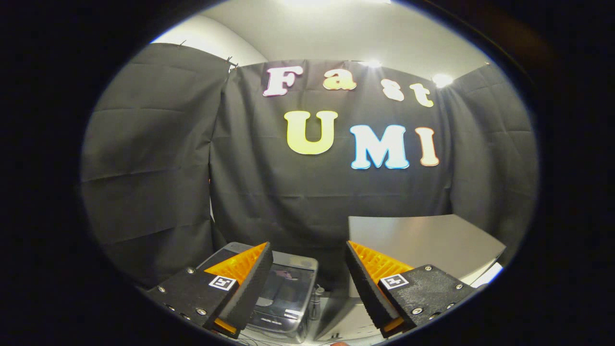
How far do you reckon the point at (x=275, y=216) is from the point at (x=317, y=226) in cm?

26.5

Is the point at (x=195, y=142) nearer the camera than the point at (x=219, y=89) is? (Y/N)

Y

How far is the point at (x=303, y=85) from me, looking through this camera in cm?

88.3

So how far is the point at (x=303, y=85) from the point at (x=195, y=142) in cm?

81.0

From this vantage point, how far off is the point at (x=317, y=226) in cm?

88.7

How far away from the viewer does the point at (x=275, y=216) sit in cm?

88.6

Please tell me the depth of the point at (x=250, y=175) as seen from the camera. Report lengths in cm.

85.8

does the point at (x=345, y=80) sit further than 40 cm away from the lens
(Y/N)

Y

